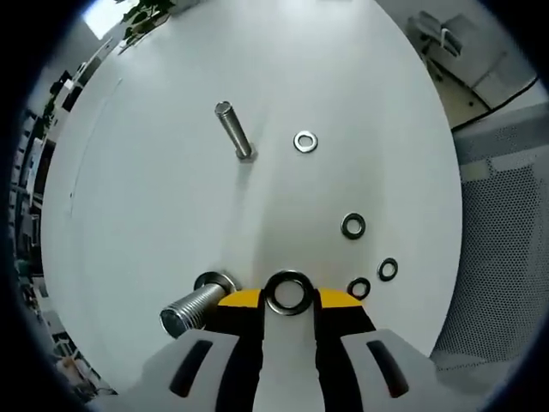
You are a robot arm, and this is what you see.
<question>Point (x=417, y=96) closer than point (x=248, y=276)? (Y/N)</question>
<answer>N.</answer>
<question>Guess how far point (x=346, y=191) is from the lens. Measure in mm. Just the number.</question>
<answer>133</answer>
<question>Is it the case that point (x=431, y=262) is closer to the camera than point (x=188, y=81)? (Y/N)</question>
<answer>Y.</answer>
